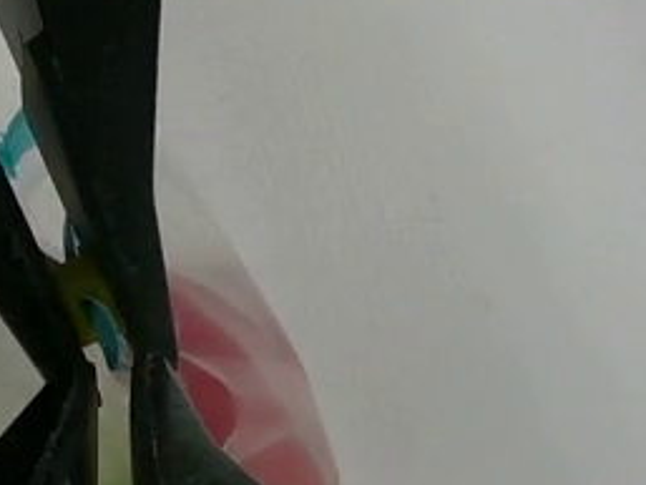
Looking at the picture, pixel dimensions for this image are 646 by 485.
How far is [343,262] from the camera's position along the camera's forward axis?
14.88 inches

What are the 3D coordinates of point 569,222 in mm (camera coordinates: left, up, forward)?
(-92, 7, 400)

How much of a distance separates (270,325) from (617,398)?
12.7 centimetres

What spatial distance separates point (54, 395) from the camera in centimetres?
13.8

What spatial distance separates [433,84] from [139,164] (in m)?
0.290

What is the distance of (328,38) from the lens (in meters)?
0.408

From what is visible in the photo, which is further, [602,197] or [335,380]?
[602,197]

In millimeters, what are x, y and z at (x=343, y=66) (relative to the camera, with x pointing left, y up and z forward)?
(-7, 70, 405)

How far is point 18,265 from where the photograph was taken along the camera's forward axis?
13.0 cm

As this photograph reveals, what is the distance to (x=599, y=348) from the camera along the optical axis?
0.385 metres

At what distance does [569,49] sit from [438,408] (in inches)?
6.33

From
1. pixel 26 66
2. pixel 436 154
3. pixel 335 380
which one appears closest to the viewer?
pixel 26 66

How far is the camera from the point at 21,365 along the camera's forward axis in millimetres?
344

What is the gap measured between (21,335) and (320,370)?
230 millimetres

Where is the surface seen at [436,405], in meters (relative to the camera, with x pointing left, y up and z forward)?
(-0.039, -0.058, 0.366)

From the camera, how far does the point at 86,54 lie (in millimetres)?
117

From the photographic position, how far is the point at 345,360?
366 millimetres

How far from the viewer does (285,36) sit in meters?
0.405

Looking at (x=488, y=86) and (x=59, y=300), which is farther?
(x=488, y=86)

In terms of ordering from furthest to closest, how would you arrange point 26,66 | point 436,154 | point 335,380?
point 436,154, point 335,380, point 26,66

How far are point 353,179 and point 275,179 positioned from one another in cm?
3.0

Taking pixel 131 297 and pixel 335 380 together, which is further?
pixel 335 380

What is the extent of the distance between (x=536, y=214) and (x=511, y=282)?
0.030 meters
